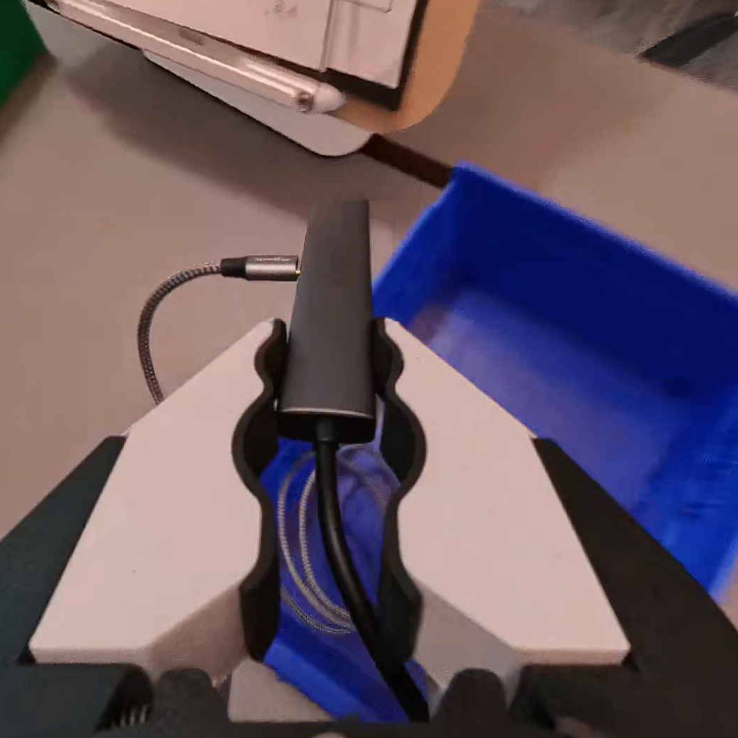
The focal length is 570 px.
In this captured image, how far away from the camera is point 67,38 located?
1.588 ft

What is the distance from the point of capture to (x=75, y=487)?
3.16 inches

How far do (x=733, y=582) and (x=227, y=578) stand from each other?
390mm

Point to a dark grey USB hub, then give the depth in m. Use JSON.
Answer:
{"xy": [330, 291], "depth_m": 0.148}

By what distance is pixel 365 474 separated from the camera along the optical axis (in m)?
0.377

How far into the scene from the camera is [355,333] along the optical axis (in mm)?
137

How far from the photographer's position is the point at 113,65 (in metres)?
0.476

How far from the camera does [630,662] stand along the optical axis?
6.4 cm

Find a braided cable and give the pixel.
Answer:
[146, 333]

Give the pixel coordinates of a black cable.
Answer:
(348, 562)

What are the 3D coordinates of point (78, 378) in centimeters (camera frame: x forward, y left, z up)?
(40.0, 21.5, -0.7)

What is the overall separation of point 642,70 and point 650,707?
522mm

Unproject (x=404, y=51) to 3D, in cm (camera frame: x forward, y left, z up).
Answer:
(31.4, -1.7, 17.4)

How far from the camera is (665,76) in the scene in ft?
1.525

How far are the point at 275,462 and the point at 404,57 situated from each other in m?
0.244

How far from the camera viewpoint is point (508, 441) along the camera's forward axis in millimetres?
95

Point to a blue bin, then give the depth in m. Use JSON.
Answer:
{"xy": [627, 401], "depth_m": 0.392}
